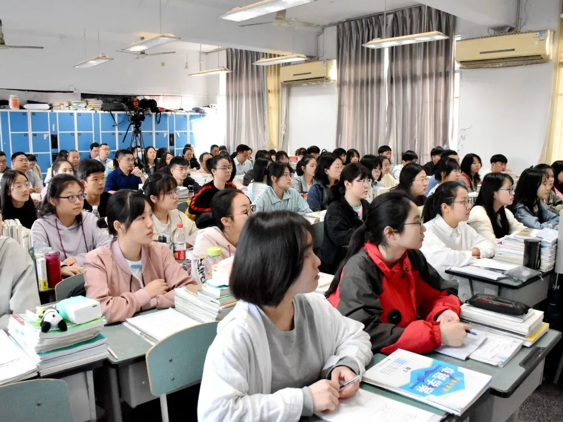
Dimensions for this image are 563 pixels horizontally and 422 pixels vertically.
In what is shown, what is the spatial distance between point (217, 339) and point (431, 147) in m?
7.53

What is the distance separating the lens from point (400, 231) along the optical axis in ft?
6.75

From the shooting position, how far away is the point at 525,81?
699 centimetres

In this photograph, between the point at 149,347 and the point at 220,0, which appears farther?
the point at 220,0

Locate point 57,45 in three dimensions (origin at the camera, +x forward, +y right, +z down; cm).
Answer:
(1076, -493, -364)

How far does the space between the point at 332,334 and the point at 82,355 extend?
88 centimetres

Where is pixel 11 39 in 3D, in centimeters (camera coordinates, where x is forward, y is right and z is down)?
(1032, -570, -362)

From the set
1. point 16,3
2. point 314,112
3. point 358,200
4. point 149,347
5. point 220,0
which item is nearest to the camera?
point 149,347

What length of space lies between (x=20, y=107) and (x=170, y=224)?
8146 mm

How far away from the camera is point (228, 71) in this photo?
9.53 m

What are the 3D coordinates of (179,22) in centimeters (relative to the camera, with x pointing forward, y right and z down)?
(776, -161, -298)

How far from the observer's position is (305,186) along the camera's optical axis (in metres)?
6.47

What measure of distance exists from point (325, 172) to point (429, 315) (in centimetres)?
347

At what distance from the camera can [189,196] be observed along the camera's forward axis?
613 centimetres

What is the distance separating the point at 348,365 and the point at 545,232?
221cm

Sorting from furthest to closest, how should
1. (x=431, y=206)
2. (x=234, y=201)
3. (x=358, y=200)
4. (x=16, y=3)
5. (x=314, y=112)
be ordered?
(x=314, y=112) → (x=16, y=3) → (x=358, y=200) → (x=431, y=206) → (x=234, y=201)

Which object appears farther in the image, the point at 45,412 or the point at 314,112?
the point at 314,112

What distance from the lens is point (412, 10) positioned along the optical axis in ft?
26.9

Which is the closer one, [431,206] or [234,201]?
[234,201]

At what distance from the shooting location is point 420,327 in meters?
1.78

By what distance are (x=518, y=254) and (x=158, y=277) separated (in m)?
2.12

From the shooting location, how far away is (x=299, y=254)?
134cm

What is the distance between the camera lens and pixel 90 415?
1.76 meters
